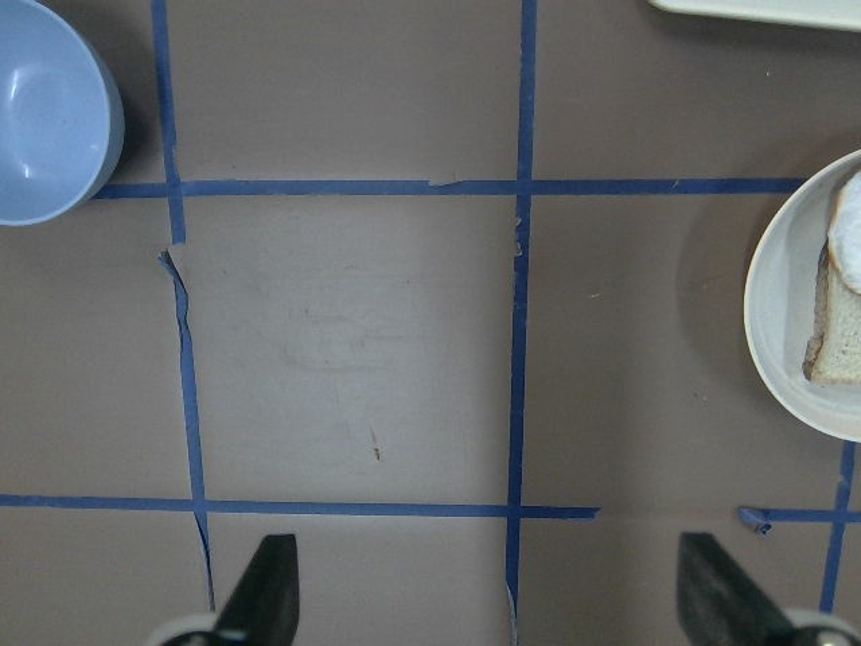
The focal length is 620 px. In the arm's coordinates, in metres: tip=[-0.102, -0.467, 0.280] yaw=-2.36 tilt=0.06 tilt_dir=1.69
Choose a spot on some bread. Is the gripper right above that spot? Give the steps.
Bread: at (832, 357)
Going straight down, the gripper lands at: (468, 342)
Gap right in the picture ≈ 0.243 m
Gap up in the picture ≈ -0.009 m
Picture right, in the arm's axes = (cos(yaw), sin(yaw)) = (cos(-2.36), sin(-2.36)) = (-0.710, -0.704)
Picture up, in the arm's axes = (-sin(yaw), cos(yaw)) = (0.704, -0.710)
Move = gap right × picture right + gap up × picture up = 0.243 × (-0.710, -0.704) + (-0.009) × (0.704, -0.710) = (-0.179, -0.165) m
Goal = tip + move = (-0.102, -0.467) + (-0.179, -0.165) = (-0.281, -0.632) m
Length of the move = √((-0.179)² + (-0.165)²) = 0.243 m
Lined up (within 0.02 m)? 0.243 ≥ 0.02, so no
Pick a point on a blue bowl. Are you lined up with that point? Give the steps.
Blue bowl: at (61, 108)
Going straight down, the gripper lands at: (468, 342)
Gap right in the picture ≈ -0.269 m
Gap up in the picture ≈ 0.164 m
Picture right, in the arm's axes = (cos(yaw), sin(yaw)) = (cos(-2.36), sin(-2.36)) = (-0.710, -0.704)
Picture up, in the arm's axes = (-sin(yaw), cos(yaw)) = (0.704, -0.710)
Move = gap right × picture right + gap up × picture up = -0.269 × (-0.710, -0.704) + 0.164 × (0.704, -0.710) = (0.306, 0.073) m
Goal = tip + move = (-0.102, -0.467) + (0.306, 0.073) = (0.204, -0.394) m
Length of the move = √(0.306² + 0.073²) = 0.315 m
Lined up (within 0.02 m)? 0.315 ≥ 0.02, so no
